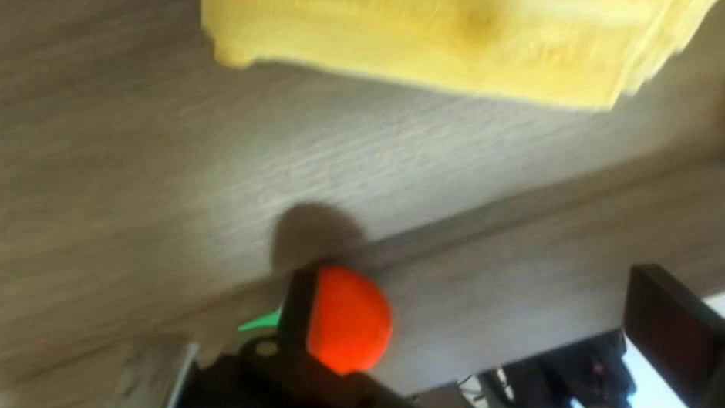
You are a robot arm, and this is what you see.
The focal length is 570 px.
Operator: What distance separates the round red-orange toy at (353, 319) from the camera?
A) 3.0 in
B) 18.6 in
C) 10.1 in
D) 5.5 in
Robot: C)
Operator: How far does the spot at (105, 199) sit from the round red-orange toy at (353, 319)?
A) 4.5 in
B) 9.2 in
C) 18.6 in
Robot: A)
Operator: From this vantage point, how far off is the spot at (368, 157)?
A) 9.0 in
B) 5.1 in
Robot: A)
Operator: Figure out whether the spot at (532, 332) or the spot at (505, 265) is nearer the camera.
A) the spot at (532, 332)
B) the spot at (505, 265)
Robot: B)
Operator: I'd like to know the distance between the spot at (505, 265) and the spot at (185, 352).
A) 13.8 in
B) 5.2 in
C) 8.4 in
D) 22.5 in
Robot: C)
